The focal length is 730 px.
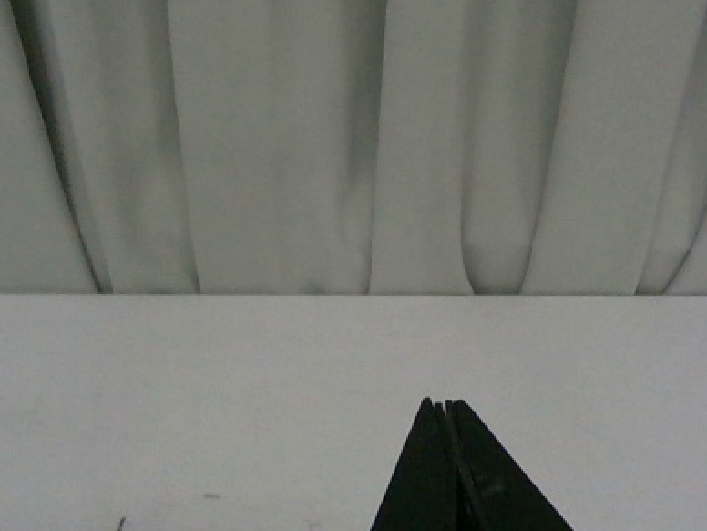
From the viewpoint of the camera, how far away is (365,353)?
57.6 cm

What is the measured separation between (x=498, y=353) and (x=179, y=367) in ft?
0.817

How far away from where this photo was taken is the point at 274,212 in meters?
0.585

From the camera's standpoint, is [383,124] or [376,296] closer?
[383,124]

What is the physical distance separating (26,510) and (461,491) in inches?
17.59

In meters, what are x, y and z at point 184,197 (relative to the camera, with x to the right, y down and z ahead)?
(-0.137, -0.055, 0.591)

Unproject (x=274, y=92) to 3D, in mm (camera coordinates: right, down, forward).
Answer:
(-57, -124, 518)

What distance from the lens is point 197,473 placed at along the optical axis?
47.4 centimetres

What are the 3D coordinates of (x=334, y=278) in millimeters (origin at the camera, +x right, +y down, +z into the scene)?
(-16, 11, 630)

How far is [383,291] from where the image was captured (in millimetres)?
634

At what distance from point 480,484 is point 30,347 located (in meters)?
0.579

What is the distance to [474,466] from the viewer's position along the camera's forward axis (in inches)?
3.22

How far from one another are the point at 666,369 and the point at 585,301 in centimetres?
10.1

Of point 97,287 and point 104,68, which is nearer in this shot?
point 104,68

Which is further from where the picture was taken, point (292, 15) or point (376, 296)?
point (376, 296)

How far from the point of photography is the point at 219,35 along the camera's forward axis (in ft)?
1.607

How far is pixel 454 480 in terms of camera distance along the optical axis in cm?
8.0

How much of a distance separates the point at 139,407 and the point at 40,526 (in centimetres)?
11.0

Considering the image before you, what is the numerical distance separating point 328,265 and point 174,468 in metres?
0.218

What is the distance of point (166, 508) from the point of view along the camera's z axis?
0.448 meters

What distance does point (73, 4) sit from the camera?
0.483m
